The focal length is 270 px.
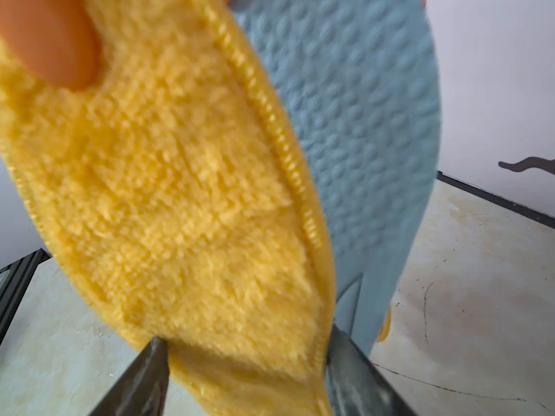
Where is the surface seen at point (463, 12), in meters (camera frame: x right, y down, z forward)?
(0.217, -0.217, 0.338)

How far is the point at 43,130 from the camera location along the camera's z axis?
2.03 inches

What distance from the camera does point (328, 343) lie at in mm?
90

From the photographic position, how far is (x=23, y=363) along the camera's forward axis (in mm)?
359

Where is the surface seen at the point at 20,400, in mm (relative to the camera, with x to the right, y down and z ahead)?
(-324, 226, 317)

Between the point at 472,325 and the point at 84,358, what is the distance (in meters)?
0.442

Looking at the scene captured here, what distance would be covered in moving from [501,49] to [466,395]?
0.329 meters

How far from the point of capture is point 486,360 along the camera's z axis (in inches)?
9.75

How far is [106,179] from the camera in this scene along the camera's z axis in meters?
0.056

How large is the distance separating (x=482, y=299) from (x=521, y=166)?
0.178 meters

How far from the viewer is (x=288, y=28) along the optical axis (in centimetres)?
5.5

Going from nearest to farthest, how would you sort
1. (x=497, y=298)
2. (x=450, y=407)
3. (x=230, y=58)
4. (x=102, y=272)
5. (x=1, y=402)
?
(x=230, y=58) → (x=102, y=272) → (x=450, y=407) → (x=497, y=298) → (x=1, y=402)

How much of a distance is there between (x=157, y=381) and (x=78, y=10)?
8.2 cm

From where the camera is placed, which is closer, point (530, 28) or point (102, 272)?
point (102, 272)

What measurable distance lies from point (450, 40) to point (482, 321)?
1.017ft

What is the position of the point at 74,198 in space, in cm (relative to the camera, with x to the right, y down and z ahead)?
(-4.9, -0.2, 5.9)

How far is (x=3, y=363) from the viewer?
0.368 metres

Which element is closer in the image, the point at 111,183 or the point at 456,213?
the point at 111,183

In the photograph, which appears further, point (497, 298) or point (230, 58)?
point (497, 298)

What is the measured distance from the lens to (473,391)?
0.235 m

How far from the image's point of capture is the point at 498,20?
1.032 ft

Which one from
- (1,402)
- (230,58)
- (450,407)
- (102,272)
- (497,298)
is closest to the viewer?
(230,58)
